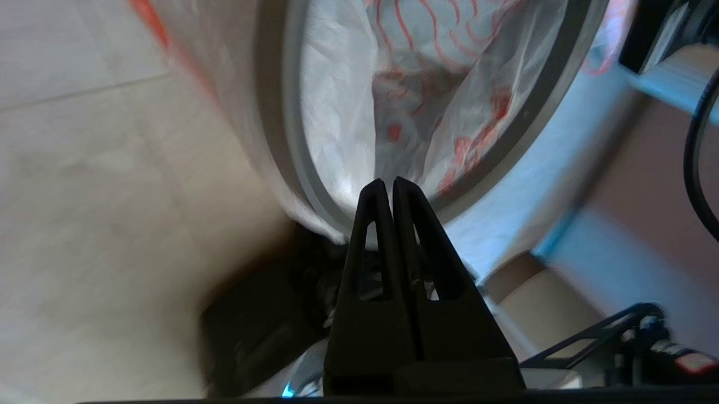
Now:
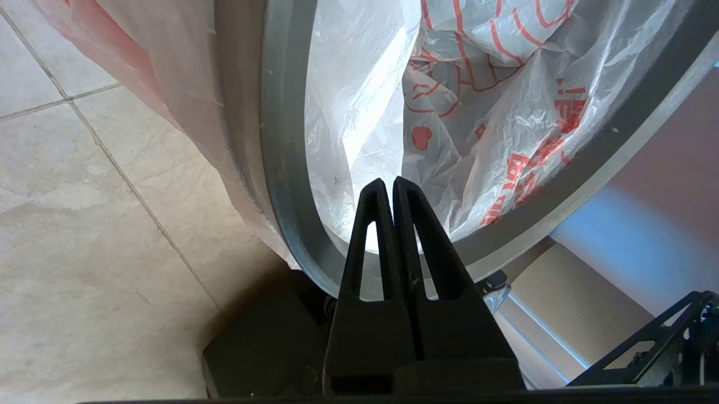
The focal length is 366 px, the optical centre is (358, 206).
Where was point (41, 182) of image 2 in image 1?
[92, 147]
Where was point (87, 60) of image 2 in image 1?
[139, 58]
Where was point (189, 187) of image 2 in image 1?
[204, 167]
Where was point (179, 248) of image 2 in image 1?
[190, 219]
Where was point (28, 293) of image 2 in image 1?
[67, 239]
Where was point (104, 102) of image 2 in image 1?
[147, 90]
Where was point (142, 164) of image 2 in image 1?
[170, 142]
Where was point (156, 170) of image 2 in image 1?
[179, 149]
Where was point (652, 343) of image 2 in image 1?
[593, 340]
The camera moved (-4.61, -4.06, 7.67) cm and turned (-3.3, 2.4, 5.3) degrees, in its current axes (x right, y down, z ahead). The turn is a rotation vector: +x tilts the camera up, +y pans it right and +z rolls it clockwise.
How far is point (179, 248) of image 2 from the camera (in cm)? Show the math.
Same point in image 1: (190, 219)
Lens distortion: small
Without the rotation = (190, 219) rotated by (3.3, -2.4, -5.3) degrees = (172, 214)
Disparity in y = 214 - 248 = -34 px
Pixels from centre = 214 - 206 = 8 px
Depth = (focal length × move down - pixels from centre × move ahead) / disparity = (366 × (-4.06) - 8 × 7.67) / (-34) = (-1485.96 - 61.36) / (-34) = -1547.32 / (-34) = 45.5 cm
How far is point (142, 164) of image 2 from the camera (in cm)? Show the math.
Same point in image 1: (170, 142)
Lens distortion: small
Without the rotation = (170, 142) rotated by (3.3, -2.4, -5.3) degrees = (142, 137)
Disparity in y = 137 - 164 = -27 px
Pixels from centre = 137 - 206 = -69 px
Depth = (focal length × move down - pixels from centre × move ahead) / disparity = (366 × (-4.06) - (-69) × 7.67) / (-27) = (-1485.96 - (-529.23)) / (-27) = -956.73 / (-27) = 35.4 cm
